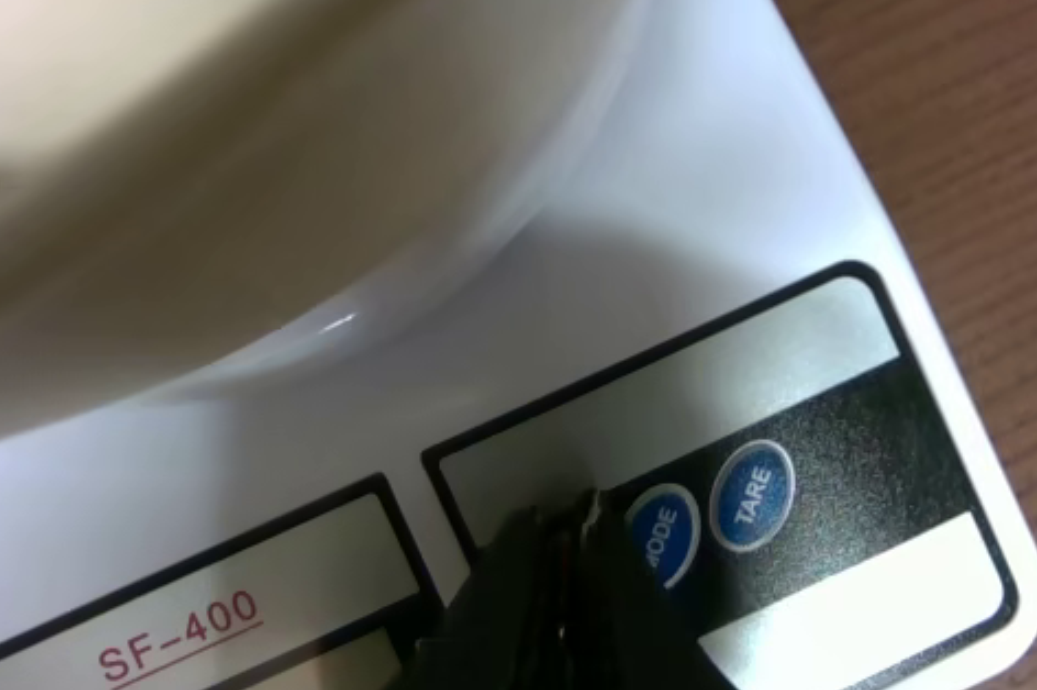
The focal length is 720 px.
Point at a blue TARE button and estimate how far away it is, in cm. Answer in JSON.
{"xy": [754, 486], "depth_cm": 9.7}
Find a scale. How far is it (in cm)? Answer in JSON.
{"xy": [686, 359], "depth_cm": 9.7}
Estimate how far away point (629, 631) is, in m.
0.064
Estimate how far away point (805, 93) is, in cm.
10.2
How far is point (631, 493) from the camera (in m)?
0.096
